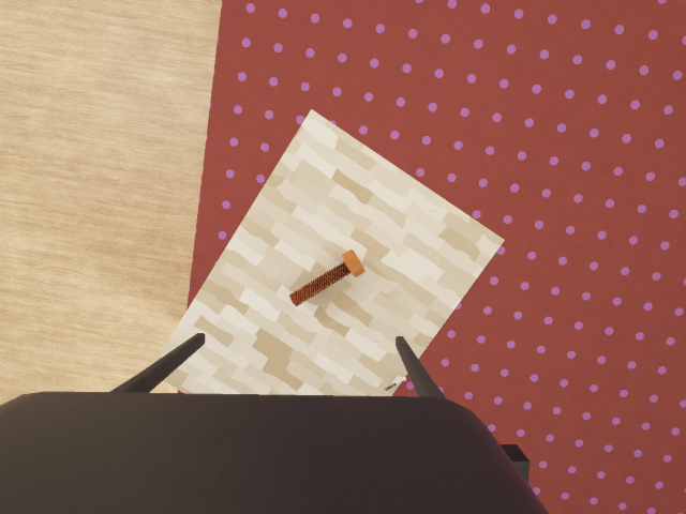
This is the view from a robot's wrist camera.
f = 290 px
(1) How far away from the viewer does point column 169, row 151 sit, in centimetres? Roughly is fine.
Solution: About 96 centimetres from the camera.
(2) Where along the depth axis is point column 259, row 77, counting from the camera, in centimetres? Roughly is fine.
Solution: Roughly 31 centimetres.
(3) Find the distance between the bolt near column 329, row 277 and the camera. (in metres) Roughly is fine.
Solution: 0.31 metres or so.
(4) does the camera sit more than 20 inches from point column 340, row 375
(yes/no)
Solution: no
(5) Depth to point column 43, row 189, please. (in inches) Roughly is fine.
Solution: 39 inches.
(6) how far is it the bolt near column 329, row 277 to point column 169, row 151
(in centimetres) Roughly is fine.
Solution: Best guess: 93 centimetres.
